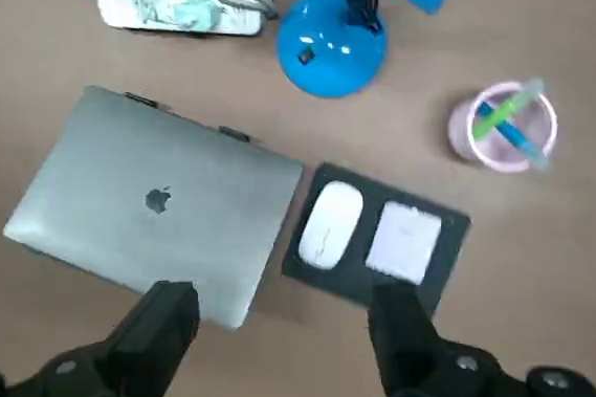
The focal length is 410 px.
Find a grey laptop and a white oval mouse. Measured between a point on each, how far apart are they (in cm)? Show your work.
Grey laptop: pixel (145, 196), depth ≈ 49.2 cm
White oval mouse: pixel (338, 206), depth ≈ 49.8 cm
Difference across the image ≈ 23.6 cm
Depth difference = 49.8 − 49.2 = 0.6 cm
Total distance = √(difference across the image² + depth difference²) = √(23.6² + 0.6²) = 23.6 cm
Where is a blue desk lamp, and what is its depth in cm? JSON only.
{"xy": [331, 44], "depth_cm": 49.6}
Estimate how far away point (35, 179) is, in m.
0.50
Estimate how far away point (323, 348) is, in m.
0.53
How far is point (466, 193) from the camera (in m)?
0.50
